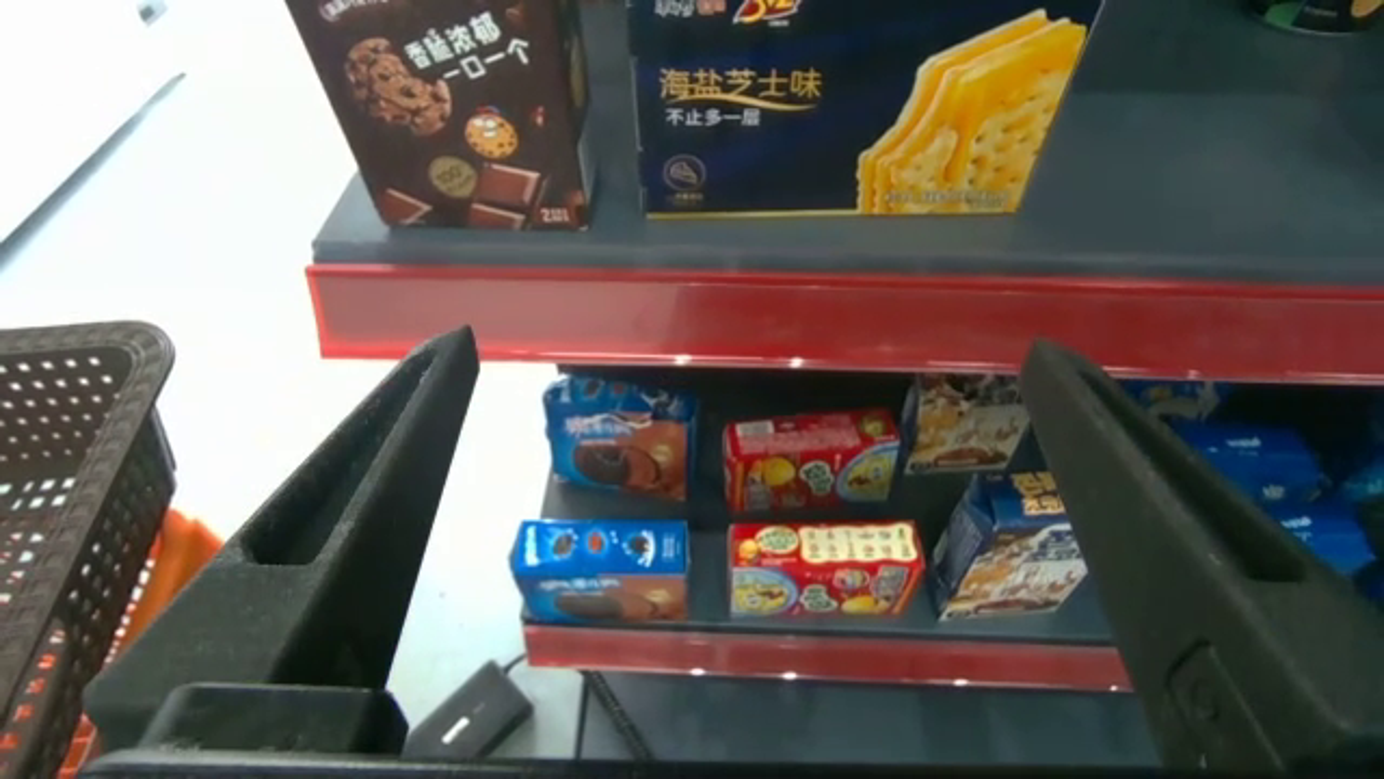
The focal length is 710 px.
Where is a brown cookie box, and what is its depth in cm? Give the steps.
Location: (455, 74)
Endpoints: (338, 114), (584, 114)
Size in pixels = 584 - 338 = 246 px
Actual size ≈ 9.0 cm
Distance from the camera = focal length · actual size / size in pixels = 710 · 9.0 / 246 = 26.0 cm
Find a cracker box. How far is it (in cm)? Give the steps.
Location: (837, 565)
Endpoints: (732, 571), (922, 567)
Size in pixels = √((922 - 732)² + (571 - 567)²) = 190 px
Actual size ≈ 14.4 cm
Distance from the camera = focal length · actual size / size in pixels = 710 · 14.4 / 190 = 53.8 cm
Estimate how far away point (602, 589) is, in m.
0.552
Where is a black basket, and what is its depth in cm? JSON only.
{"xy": [83, 371], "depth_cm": 35.6}
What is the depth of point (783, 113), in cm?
26.5
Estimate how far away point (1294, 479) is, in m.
0.531
